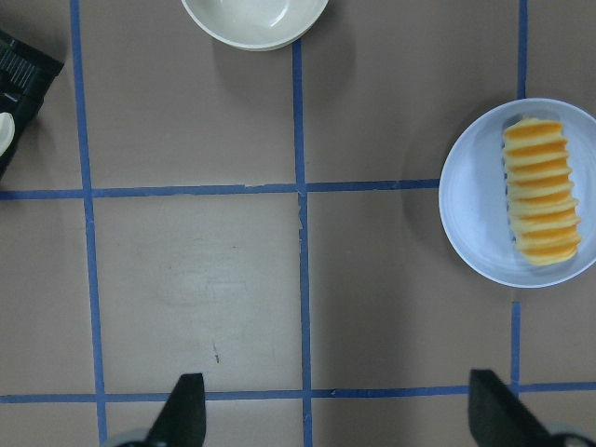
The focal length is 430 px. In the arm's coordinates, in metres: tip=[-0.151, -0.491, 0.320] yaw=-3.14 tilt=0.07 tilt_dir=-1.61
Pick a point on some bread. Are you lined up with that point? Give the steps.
Bread: pixel (541, 202)
Where the gripper would land: (313, 262)
Gap right in the picture ≈ 0.231 m
Gap up in the picture ≈ 0.064 m
Picture right, in the arm's axes = (cos(yaw), sin(yaw)) = (cos(-3.14), sin(-3.14)) = (-1.000, -0.002)
Picture up, in the arm's axes = (-sin(yaw), cos(yaw)) = (0.002, -1.000)
Move = gap right × picture right + gap up × picture up = 0.231 × (-1.000, -0.002) + 0.064 × (0.002, -1.000) = (-0.231, -0.064) m
Target = tip + move = (-0.151, -0.491) + (-0.231, -0.064) = (-0.382, -0.555) m
Length of the move = √((-0.231)² + (-0.064)²) = 0.240 m
Lined up (within 0.02 m)? 0.240 ≥ 0.02, so no
